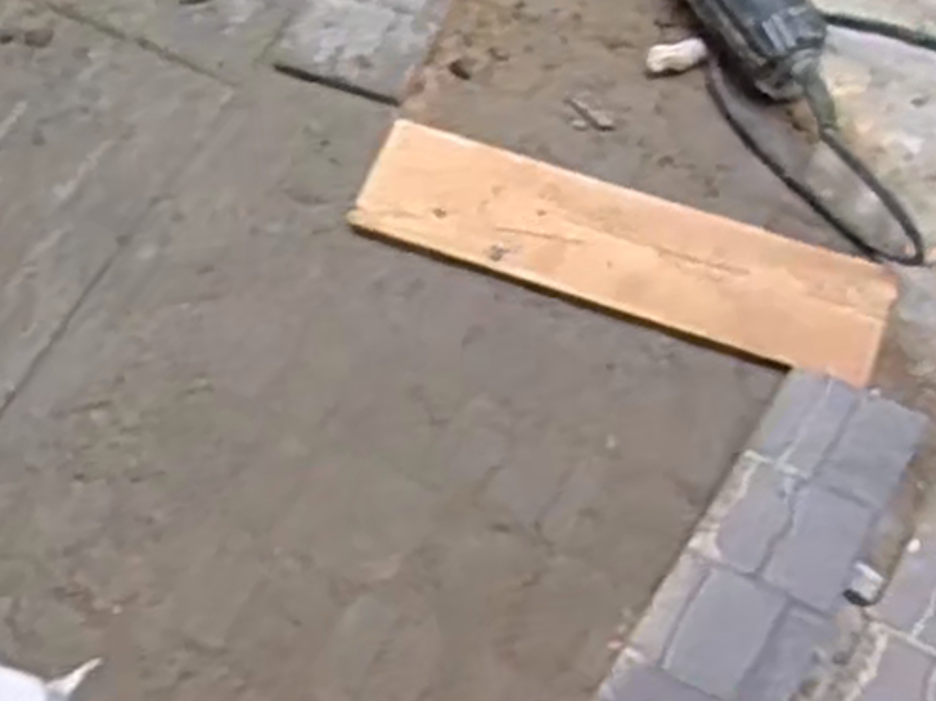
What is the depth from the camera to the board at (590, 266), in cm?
74.5
